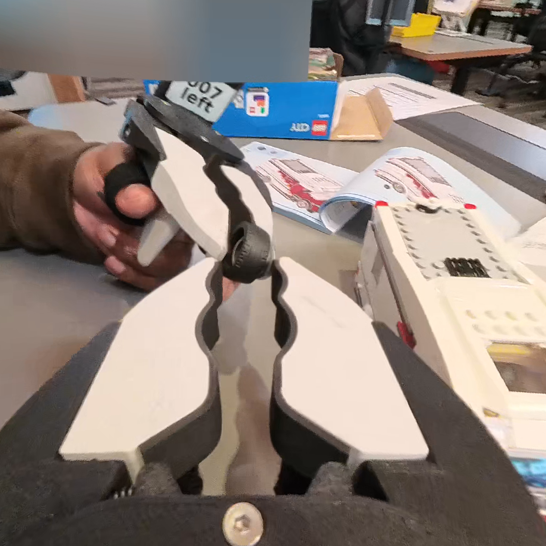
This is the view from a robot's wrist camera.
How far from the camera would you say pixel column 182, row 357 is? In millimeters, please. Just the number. 81
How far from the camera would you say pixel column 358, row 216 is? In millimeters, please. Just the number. 365
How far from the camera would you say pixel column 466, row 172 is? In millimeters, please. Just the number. 447
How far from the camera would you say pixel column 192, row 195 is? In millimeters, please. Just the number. 154
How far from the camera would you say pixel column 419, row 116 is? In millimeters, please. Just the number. 605
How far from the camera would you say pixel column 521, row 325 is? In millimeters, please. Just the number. 149
